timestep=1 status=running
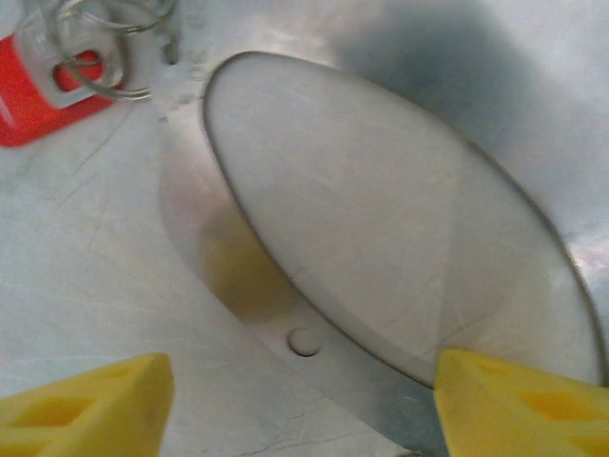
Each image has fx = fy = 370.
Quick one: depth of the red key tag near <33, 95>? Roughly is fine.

4 in

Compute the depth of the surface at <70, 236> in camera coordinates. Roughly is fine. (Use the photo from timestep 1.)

4 in

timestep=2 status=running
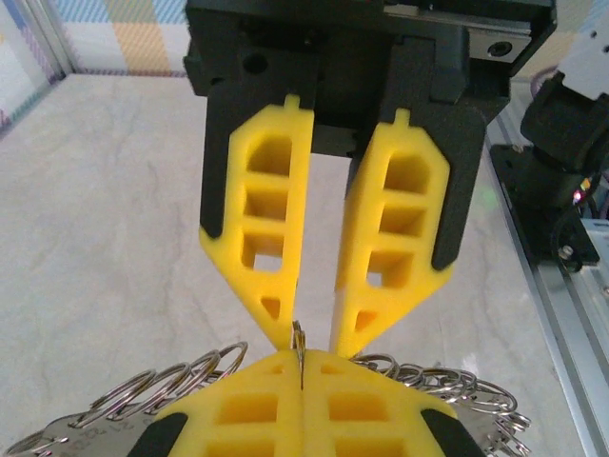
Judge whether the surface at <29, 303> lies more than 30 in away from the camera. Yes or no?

no

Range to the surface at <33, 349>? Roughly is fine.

13 in

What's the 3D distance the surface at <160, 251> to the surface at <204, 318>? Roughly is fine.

4 in

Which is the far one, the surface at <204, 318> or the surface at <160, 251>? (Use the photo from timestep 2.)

the surface at <160, 251>

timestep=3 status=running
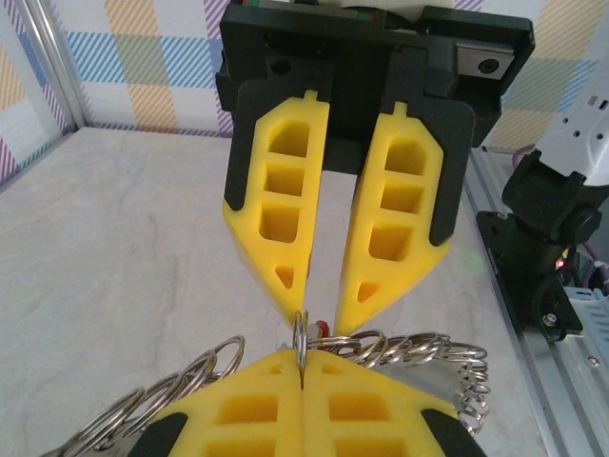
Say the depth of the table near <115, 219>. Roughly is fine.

21 in

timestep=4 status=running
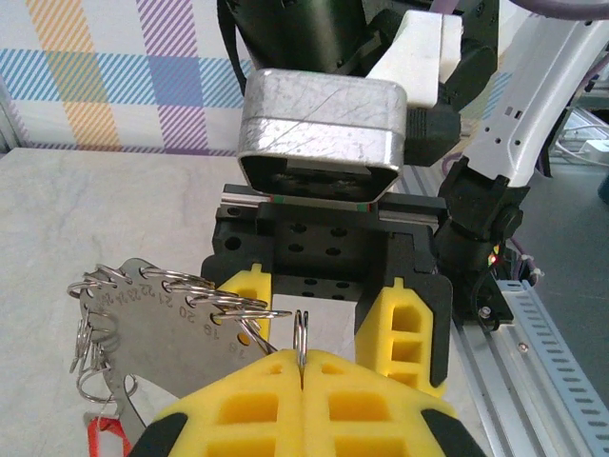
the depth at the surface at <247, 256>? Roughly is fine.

6 in

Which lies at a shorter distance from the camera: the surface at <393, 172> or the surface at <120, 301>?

the surface at <393, 172>

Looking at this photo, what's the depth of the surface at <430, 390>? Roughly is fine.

5 in

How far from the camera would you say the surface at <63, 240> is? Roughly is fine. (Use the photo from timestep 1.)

4 in

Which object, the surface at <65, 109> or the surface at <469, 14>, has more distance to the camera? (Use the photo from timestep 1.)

the surface at <65, 109>

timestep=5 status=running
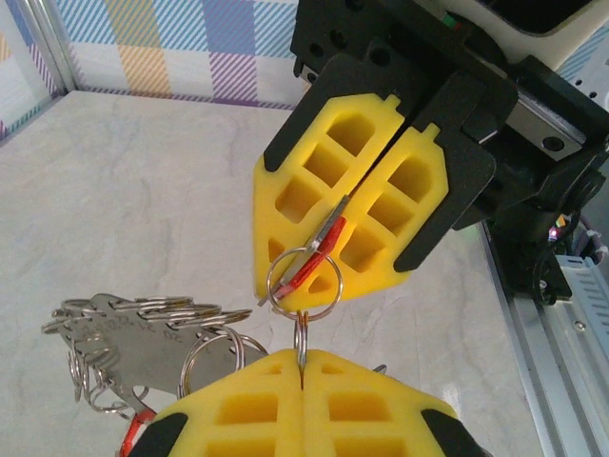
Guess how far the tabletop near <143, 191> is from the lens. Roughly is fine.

20 in

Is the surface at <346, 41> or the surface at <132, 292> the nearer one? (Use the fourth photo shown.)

the surface at <132, 292>

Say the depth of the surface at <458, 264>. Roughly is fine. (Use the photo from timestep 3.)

19 in

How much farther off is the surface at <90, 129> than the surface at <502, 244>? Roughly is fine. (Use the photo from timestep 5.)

7 in

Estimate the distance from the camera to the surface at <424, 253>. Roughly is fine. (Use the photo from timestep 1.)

3 in

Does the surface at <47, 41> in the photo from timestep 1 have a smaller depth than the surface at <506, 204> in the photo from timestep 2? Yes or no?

yes

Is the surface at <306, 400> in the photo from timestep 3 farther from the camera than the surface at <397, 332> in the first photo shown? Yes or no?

no

